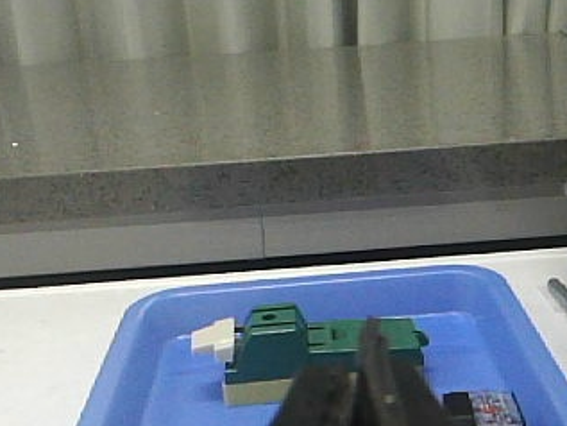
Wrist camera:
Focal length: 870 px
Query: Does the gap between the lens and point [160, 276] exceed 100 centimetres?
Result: no
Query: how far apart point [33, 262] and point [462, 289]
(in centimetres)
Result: 35.5 centimetres
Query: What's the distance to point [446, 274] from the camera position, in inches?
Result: 24.3 inches
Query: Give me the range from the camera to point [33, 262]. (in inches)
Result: 29.2 inches
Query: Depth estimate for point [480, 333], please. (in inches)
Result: 22.9 inches
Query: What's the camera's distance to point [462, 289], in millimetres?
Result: 614 millimetres
